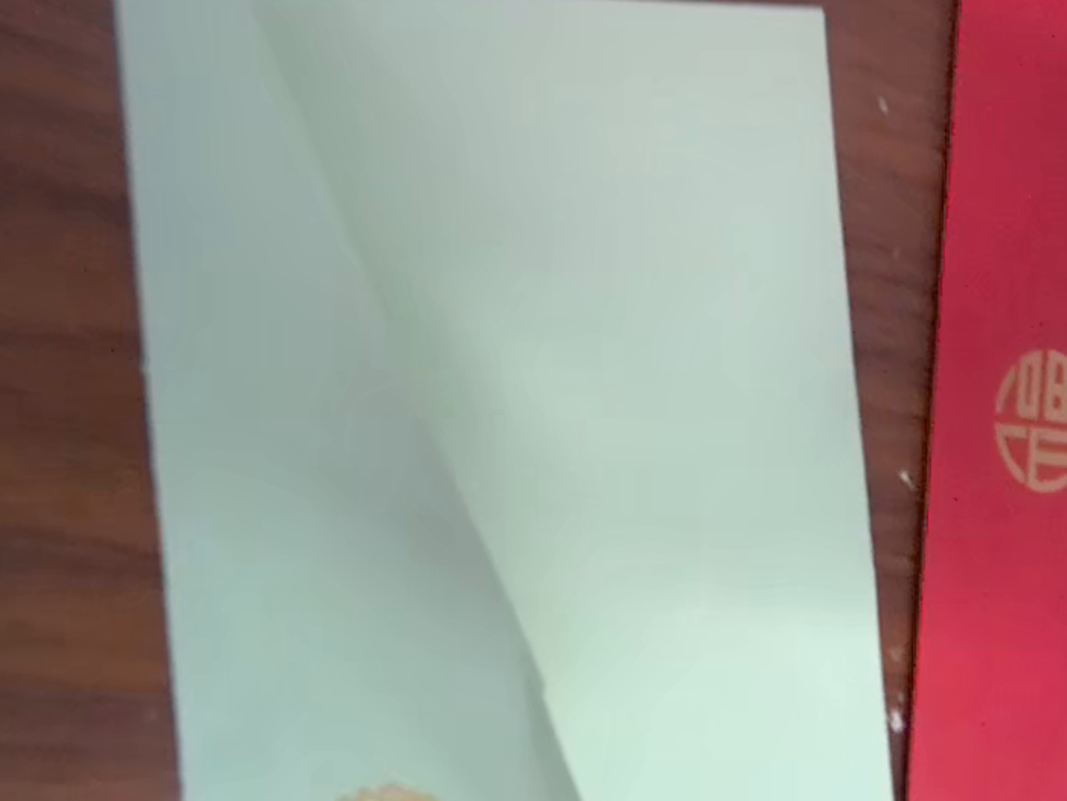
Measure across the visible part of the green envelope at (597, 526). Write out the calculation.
True size ≈ 11.1 cm
Edges: (165, 564), (865, 503)
Size in pixels = √((865 − 165)² + (564 − 503)²) = 703 px
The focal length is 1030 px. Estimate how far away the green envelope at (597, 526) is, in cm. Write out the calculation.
Distance from the camera = focal length × true size ÷ size in pixels = 1030 × 11.1 ÷ 703 = 16.3 cm
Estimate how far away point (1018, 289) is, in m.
0.201
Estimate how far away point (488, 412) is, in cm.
15.1
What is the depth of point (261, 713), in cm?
13.4
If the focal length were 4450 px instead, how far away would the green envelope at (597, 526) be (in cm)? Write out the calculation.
Distance from the camera = focal length × true size ÷ size in pixels = 4450 × 11.1 ÷ 703 = 70.3 cm
